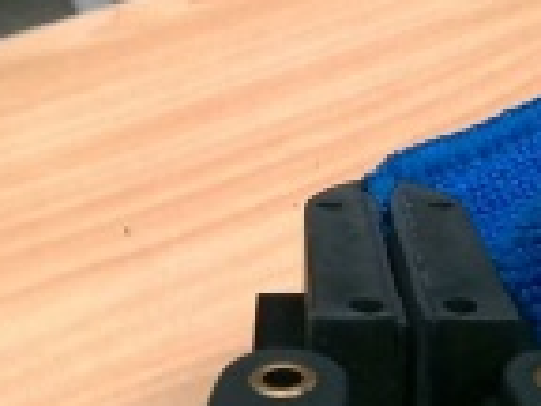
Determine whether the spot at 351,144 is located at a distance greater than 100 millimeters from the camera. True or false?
true
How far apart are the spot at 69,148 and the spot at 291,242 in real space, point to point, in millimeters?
About 82 millimeters, straight-line.
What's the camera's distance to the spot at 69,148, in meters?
Its depth is about 0.258 meters.
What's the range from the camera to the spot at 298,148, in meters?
Approximately 0.250 meters.
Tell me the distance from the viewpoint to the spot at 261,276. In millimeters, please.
Close to 216 millimeters.
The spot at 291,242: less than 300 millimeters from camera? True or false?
true
